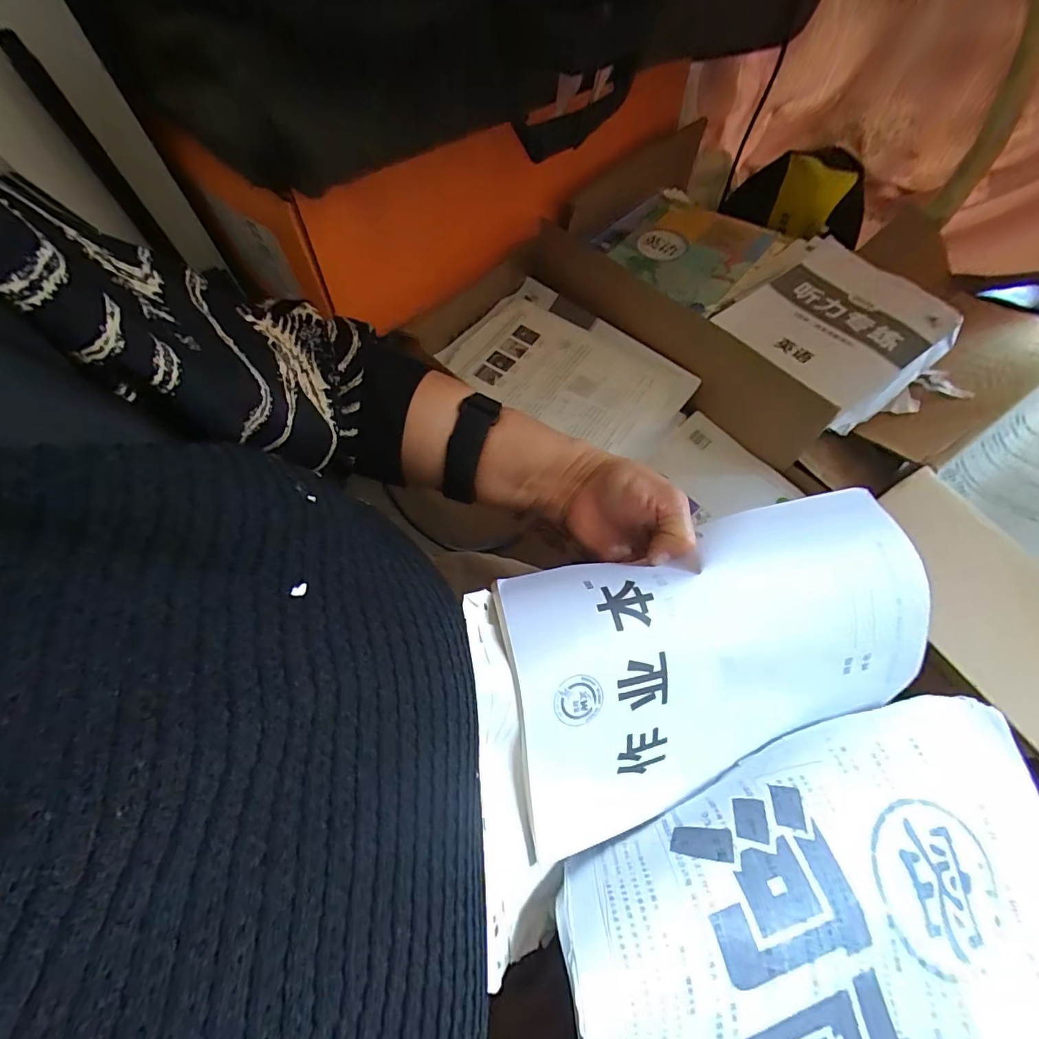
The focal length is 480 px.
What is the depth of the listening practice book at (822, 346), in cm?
70.3
